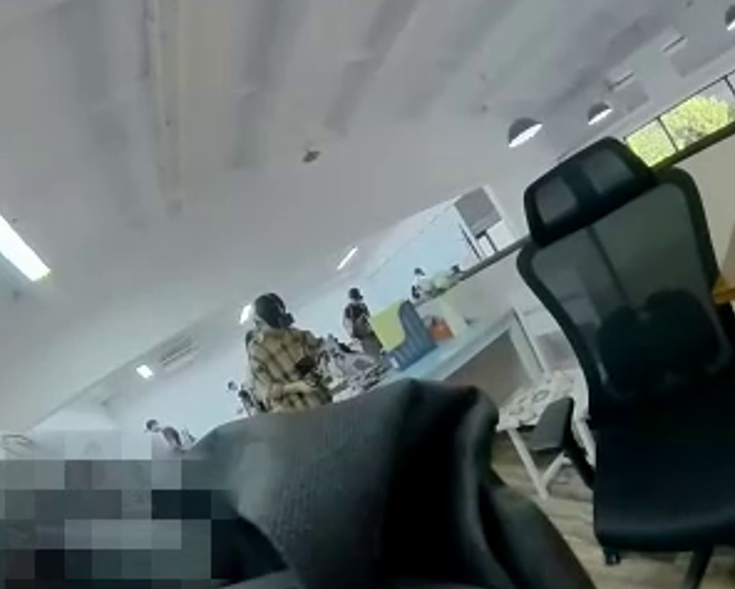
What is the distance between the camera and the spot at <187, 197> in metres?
3.79 meters.
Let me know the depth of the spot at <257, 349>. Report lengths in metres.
2.18 meters.
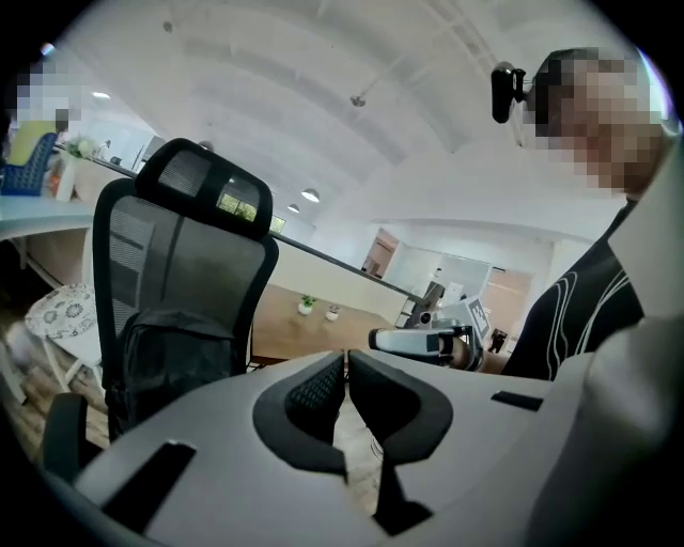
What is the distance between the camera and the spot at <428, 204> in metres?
2.31 meters.
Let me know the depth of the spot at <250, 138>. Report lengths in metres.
3.12 meters.
